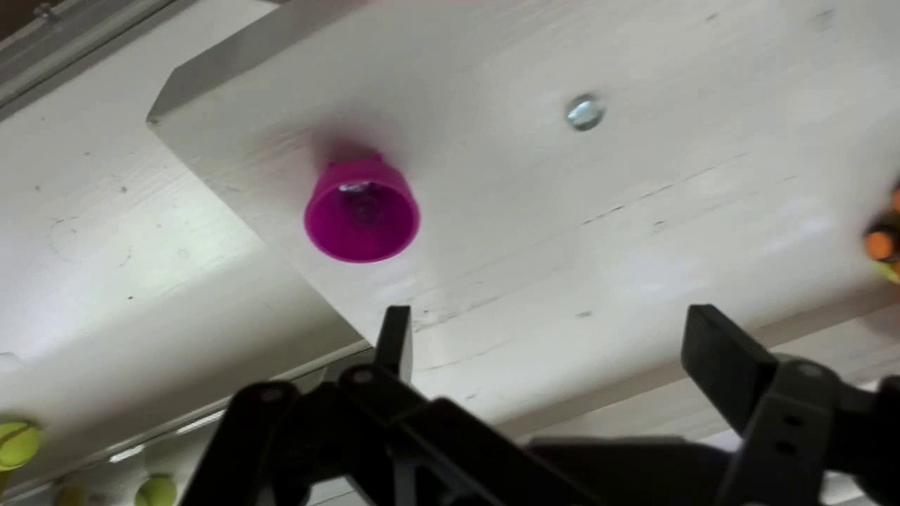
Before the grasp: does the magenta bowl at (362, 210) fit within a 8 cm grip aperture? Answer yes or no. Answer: yes
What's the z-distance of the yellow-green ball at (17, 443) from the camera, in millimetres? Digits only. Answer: 707
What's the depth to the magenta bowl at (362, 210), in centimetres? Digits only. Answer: 28
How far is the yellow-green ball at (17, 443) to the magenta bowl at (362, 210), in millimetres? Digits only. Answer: 750
